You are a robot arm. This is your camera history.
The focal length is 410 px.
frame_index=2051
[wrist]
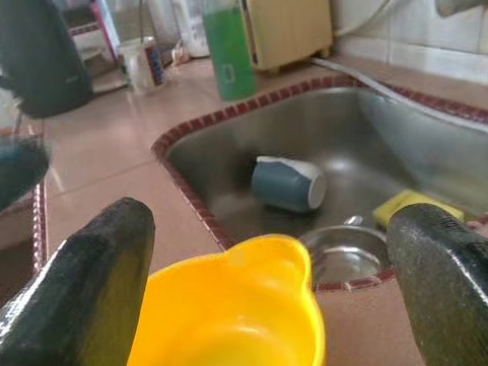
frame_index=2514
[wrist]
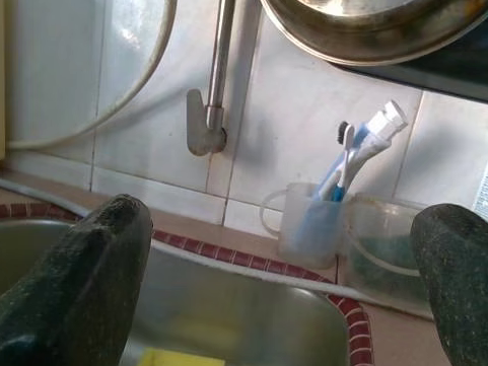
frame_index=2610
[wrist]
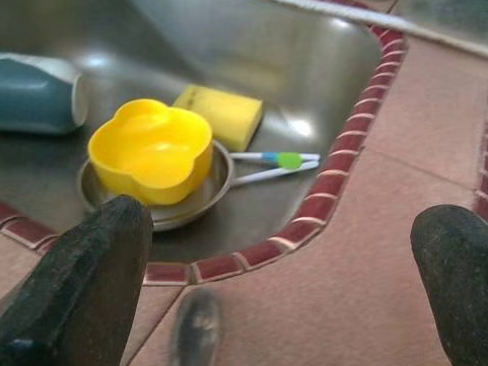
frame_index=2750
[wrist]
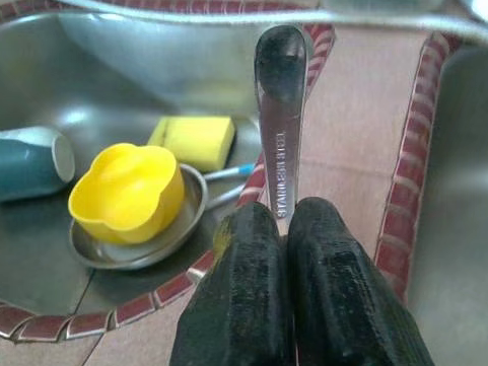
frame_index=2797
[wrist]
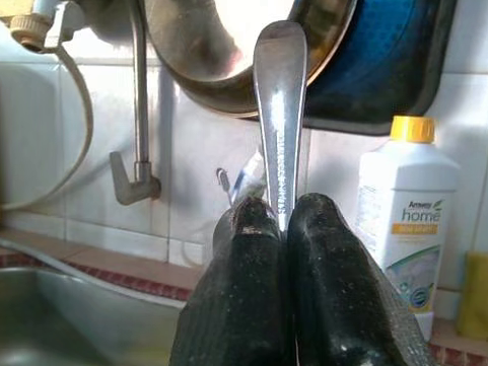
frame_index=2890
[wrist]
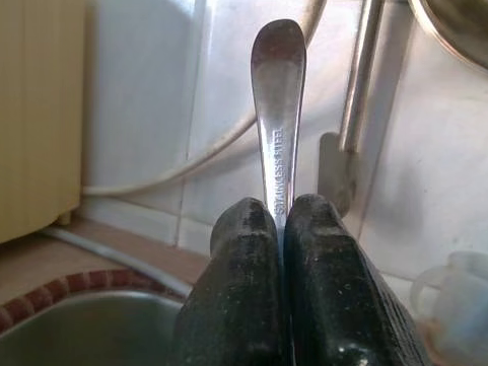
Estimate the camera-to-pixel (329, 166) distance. 31.4 centimeters
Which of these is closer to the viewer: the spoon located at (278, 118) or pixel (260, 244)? Pixel (260, 244)
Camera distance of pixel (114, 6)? 43.6 centimeters
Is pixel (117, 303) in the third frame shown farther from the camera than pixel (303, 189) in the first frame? No
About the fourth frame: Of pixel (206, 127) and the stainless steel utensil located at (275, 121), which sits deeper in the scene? Pixel (206, 127)
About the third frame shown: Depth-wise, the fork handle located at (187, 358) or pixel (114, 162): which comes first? The fork handle located at (187, 358)
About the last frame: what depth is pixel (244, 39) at 39.5 centimeters
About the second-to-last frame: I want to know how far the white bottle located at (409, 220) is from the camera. 37.5 centimeters
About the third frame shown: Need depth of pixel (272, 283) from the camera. 16.1 centimeters
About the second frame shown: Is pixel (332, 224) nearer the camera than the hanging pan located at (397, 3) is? No
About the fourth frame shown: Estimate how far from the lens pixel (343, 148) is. 23.6 centimeters
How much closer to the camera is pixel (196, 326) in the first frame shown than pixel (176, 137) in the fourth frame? 24.0 centimeters
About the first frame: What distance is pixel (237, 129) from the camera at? 64.3 centimeters
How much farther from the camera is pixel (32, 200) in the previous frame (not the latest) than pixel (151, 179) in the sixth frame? 21.2 centimeters
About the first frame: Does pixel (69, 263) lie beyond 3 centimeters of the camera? Yes
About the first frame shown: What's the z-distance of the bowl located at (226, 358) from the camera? 22.2 centimeters
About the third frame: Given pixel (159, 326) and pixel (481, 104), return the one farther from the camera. Pixel (481, 104)
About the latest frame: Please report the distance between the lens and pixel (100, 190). 46.8 centimeters
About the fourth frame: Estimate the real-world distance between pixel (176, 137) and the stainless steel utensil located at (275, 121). 37.6 centimeters
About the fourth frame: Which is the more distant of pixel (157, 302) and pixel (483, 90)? Pixel (483, 90)
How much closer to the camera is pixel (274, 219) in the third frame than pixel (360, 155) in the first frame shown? 27.0 centimeters
